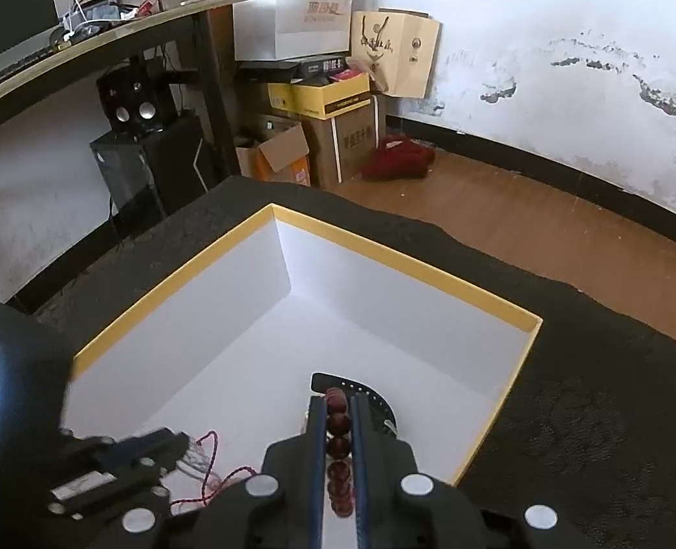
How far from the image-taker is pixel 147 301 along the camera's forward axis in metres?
0.274

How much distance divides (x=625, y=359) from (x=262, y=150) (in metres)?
1.070

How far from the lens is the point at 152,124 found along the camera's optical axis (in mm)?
956

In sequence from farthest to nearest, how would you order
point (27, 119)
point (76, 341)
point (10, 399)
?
point (27, 119) → point (76, 341) → point (10, 399)

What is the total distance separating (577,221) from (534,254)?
306 mm

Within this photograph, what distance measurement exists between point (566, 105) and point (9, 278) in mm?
2038

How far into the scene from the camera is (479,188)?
1.394 m

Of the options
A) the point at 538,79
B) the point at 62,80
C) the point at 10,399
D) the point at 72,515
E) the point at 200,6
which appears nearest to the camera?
the point at 10,399

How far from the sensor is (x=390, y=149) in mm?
1451

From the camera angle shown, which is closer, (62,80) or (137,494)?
(137,494)

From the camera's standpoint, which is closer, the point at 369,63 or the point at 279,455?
the point at 279,455

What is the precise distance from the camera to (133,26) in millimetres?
591

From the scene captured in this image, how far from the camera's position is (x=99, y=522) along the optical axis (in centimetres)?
11.9

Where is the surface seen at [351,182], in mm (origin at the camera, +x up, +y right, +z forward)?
(348, 51, 1472)

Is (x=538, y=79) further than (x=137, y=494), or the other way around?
(x=538, y=79)

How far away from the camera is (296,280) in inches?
15.66

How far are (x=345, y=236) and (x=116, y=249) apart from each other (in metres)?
1.268

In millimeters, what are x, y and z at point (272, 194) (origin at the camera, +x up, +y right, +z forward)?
(120, -96, 575)

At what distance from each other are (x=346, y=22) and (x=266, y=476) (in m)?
1.594

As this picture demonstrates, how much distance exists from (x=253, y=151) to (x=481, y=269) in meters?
0.899

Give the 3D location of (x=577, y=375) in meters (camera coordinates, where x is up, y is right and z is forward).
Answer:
(-0.088, 0.222, 0.310)

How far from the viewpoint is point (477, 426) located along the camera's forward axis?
28.2 cm

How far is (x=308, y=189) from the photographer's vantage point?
583 mm
